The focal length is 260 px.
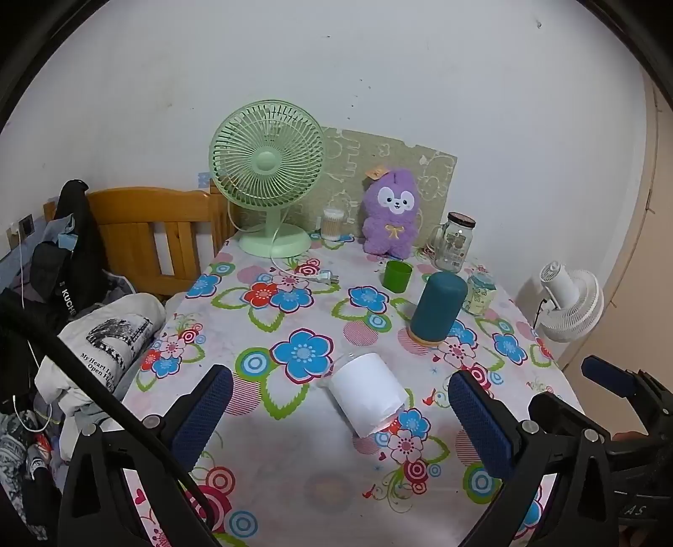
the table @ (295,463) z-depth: 8.5 inches
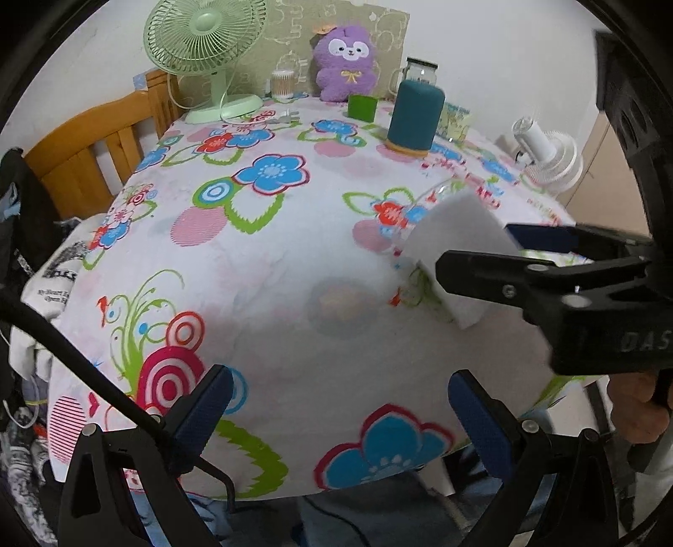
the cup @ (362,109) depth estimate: 14.3 inches
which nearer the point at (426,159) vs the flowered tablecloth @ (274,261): the flowered tablecloth @ (274,261)
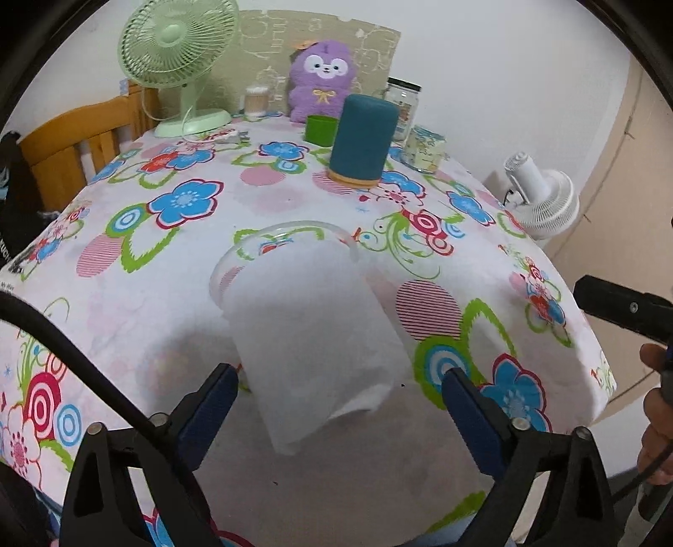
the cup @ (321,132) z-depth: 13.7 inches
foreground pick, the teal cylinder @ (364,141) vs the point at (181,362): the point at (181,362)
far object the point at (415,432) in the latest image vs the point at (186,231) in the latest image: the point at (186,231) in the latest image
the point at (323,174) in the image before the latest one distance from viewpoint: 10.2 inches
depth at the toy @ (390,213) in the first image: 22.6 inches
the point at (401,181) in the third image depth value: 12.8 inches
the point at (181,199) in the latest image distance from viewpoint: 8.7 inches
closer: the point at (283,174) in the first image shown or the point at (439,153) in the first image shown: the point at (283,174) in the first image shown
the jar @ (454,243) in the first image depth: 22.4 inches
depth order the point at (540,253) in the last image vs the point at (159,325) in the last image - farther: the point at (540,253) in the last image
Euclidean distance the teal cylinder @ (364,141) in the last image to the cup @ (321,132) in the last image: 5.8 inches
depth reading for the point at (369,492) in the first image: 7.7 inches
